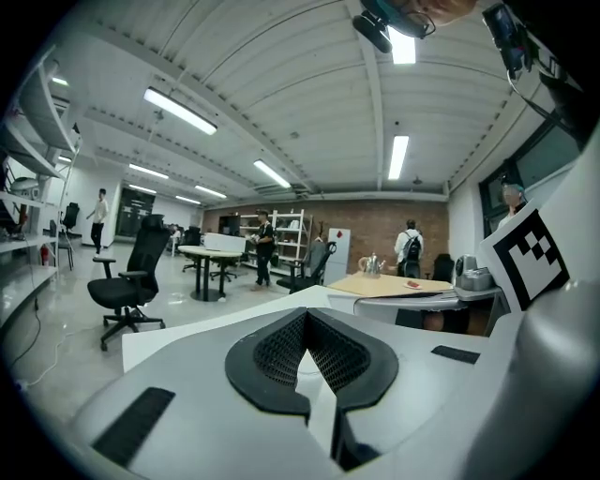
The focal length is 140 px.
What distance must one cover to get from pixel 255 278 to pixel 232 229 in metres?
1.76

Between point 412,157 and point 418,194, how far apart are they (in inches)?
42.85

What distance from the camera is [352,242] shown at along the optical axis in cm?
380.7

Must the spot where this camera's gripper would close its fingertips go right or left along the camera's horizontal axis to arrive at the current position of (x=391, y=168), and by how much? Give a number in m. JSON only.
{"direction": "right", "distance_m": 1.577}

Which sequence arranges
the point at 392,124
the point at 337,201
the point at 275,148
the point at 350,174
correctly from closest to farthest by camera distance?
the point at 392,124 → the point at 275,148 → the point at 350,174 → the point at 337,201

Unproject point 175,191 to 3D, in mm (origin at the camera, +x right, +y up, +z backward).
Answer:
(-5229, 1909, -4529)

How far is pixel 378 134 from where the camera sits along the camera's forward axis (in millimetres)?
1638

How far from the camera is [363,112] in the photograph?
1.51m

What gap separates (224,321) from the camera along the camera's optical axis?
1.027 ft

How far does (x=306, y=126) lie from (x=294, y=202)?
9.408 feet

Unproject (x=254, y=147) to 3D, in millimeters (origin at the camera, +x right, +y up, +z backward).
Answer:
(-926, 1737, -2375)

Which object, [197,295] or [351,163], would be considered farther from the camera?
[351,163]

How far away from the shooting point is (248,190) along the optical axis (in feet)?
16.28

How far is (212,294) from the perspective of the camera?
197.8 centimetres

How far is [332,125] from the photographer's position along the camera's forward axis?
6.090 ft

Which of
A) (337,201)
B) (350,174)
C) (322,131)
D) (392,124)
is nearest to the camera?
(392,124)

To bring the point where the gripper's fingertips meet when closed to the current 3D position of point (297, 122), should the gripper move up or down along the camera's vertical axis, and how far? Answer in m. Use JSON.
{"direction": "up", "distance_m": 1.890}

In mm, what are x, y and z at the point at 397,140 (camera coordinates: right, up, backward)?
(1285, 1326, -1476)

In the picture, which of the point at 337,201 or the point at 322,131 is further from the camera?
the point at 337,201

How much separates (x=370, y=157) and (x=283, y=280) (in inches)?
110.65

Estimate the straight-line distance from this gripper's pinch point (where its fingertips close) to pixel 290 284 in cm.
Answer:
179.6

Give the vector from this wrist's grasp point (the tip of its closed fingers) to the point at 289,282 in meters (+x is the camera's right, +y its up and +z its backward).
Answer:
(-0.189, -0.544, -1.727)

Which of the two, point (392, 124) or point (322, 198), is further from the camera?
point (322, 198)

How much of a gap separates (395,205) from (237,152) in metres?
4.13

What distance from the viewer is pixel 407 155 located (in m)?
2.10

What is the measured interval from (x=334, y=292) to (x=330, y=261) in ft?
9.14

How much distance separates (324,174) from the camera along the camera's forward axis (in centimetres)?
351.9
